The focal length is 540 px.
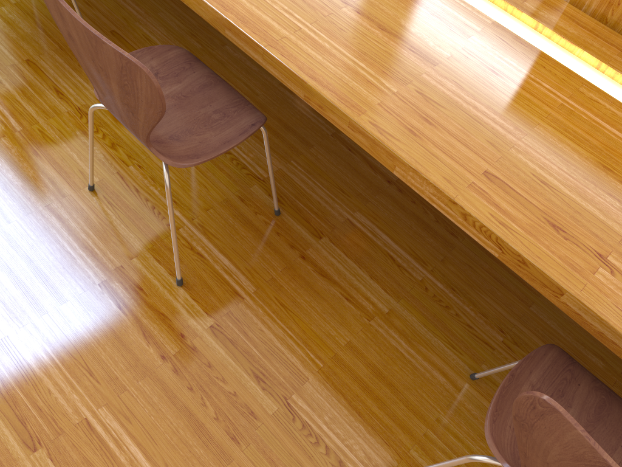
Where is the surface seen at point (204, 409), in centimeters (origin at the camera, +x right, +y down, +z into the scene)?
(-25, 42, 128)

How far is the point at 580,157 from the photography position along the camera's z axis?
105 cm

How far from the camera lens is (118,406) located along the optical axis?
49.3 inches

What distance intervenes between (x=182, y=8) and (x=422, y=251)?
133 centimetres

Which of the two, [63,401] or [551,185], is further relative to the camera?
[63,401]

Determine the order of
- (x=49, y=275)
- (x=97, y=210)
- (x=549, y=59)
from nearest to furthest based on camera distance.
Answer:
(x=549, y=59) → (x=49, y=275) → (x=97, y=210)

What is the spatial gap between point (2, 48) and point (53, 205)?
0.71 meters

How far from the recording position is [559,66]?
47.5 inches

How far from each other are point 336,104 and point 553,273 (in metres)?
0.49

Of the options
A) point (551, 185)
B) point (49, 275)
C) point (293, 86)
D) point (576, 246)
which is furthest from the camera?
point (49, 275)

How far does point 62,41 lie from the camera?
1895mm

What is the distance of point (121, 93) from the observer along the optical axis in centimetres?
102

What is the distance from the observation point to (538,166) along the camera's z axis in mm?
1022

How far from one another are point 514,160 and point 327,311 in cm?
66

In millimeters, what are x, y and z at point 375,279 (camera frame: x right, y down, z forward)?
(185, 131, 1541)

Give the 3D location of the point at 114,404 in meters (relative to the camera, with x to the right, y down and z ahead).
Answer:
(-0.46, 0.40, 1.25)

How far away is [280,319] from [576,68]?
0.94 metres

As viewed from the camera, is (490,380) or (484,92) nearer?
(484,92)

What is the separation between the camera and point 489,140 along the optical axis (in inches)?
41.0

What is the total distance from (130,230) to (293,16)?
0.74 m

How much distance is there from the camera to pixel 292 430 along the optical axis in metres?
1.28

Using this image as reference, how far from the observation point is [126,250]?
1.48 meters

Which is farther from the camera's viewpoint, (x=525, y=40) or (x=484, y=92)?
(x=525, y=40)
